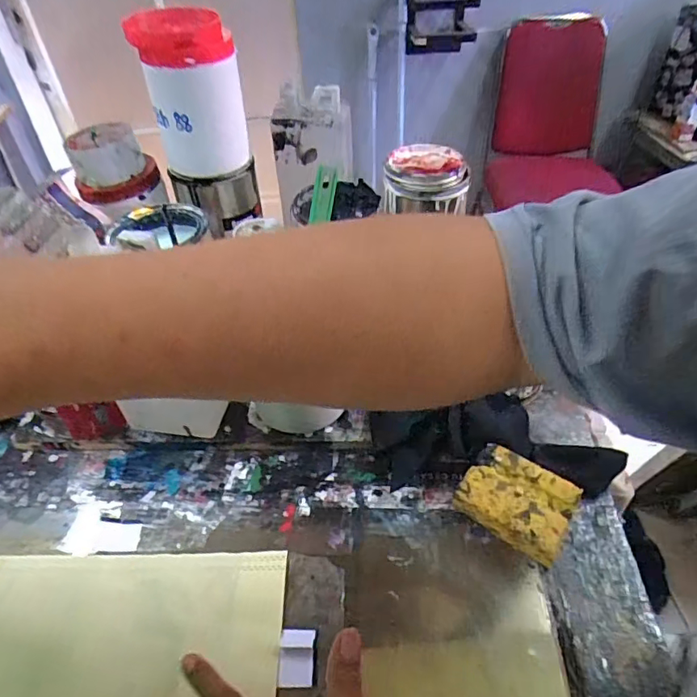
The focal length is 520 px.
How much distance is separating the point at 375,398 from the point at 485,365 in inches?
2.17

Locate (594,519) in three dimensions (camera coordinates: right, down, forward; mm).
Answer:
(226, 157, 474)

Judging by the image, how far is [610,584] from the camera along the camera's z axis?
0.431m

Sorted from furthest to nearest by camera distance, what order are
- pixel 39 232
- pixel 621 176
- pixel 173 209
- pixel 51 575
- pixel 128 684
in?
pixel 621 176 > pixel 173 209 > pixel 51 575 > pixel 128 684 > pixel 39 232

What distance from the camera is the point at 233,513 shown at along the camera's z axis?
0.492m

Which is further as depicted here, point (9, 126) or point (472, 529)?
point (9, 126)

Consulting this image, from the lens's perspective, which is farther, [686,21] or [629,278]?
[686,21]

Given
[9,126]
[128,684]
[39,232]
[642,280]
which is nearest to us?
[642,280]

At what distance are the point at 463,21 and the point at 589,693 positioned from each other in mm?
1830

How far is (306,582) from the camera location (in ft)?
1.455

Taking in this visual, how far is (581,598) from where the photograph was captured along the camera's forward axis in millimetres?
423

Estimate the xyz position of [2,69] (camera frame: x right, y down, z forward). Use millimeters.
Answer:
(-1074, -864, 1630)

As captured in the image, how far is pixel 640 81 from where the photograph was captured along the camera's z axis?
177.1 centimetres

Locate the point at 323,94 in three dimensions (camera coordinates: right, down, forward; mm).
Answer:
(-29, -298, 616)

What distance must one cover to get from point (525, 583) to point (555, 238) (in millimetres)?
329

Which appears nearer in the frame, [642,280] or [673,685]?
[642,280]

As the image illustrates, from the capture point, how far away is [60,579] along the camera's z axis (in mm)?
439

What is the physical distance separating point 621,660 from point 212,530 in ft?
1.154

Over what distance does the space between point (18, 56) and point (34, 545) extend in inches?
70.04

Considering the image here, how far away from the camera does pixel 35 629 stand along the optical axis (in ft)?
1.322

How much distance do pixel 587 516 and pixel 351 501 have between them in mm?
218

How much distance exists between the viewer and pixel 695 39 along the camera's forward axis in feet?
5.717

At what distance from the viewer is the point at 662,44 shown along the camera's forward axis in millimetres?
1723
